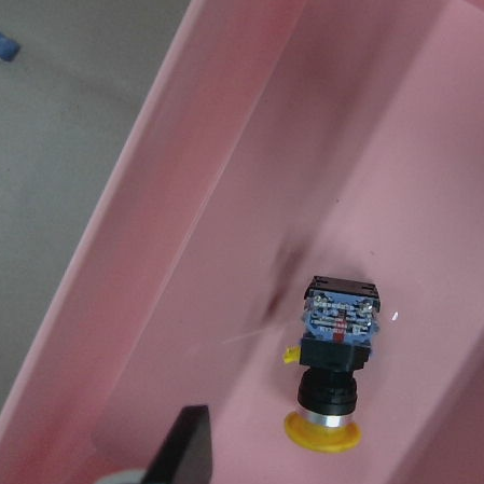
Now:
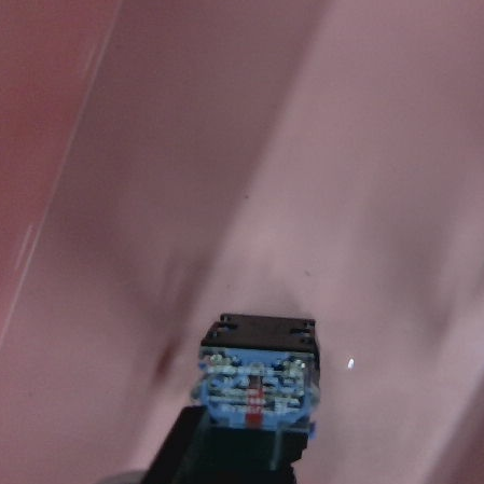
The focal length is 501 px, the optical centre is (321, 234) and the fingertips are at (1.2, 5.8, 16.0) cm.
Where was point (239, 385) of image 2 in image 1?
[332, 315]
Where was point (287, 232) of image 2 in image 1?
[361, 225]
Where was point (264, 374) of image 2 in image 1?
[347, 309]
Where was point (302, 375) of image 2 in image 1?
[370, 312]
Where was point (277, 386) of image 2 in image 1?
[355, 317]
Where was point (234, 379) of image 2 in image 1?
[329, 311]
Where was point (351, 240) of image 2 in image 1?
[403, 235]
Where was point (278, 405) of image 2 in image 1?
[354, 329]
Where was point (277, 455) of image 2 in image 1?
[350, 361]
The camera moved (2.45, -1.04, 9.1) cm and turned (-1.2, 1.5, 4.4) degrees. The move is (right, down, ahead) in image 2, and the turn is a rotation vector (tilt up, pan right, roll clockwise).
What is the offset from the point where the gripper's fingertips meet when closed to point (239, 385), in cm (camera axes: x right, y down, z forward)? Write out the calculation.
In image 1: (332, 315)
Lens distortion: small
Without the rotation = (332, 315) rotated by (1.2, -1.5, -4.4) degrees = (325, 304)
Shift in x = 325 - 239 = 86 px
Pixels from centre = 325 - 321 = 4 px
Depth = (focal length * move right - pixels from centre * move ahead) / shift = (501 * 2.45 - 4 * 9.1) / 86 = (1227.45 - 36.4) / 86 = 1191.05 / 86 = 13.8 cm
Right of the camera = (x - centre x) * depth / focal length = (239 - 321) * 13.8 / 501 = -2.3 cm
Down from the camera = (y - centre y) * depth / focal length = (385 - 234) * 13.8 / 501 = 4.2 cm
Offset = (right, down, depth) - fingertips = (-2.3, 4.2, 13.8) - (1.2, 5.8, 16.0) = (-3.5, -1.6, -2.2) cm
Between the fingers? no
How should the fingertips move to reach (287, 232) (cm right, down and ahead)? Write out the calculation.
In image 1: (361, 225)
Lens distortion: small
Without the rotation = (361, 225) rotated by (1.2, -1.5, -4.4) degrees = (347, 212)
Shift in x = 347 - 287 = 60 px
Pixels from centre = 347 - 321 = 26 px
Depth = (focal length * move right - pixels from centre * move ahead) / shift = (501 * 2.45 - 26 * 9.1) / 60 = (1227.45 - 236.6) / 60 = 990.85 / 60 = 16.5 cm
Right of the camera = (x - centre x) * depth / focal length = (287 - 321) * 16.5 / 501 = -1.1 cm
Down from the camera = (y - centre y) * depth / focal length = (232 - 234) * 16.5 / 501 = -0.1 cm
Offset = (right, down, depth) - fingertips = (-1.1, -0.1, 16.5) - (1.2, 5.8, 16.0) = (-2.3, -5.9, 0.5) cm
Between the fingers? no
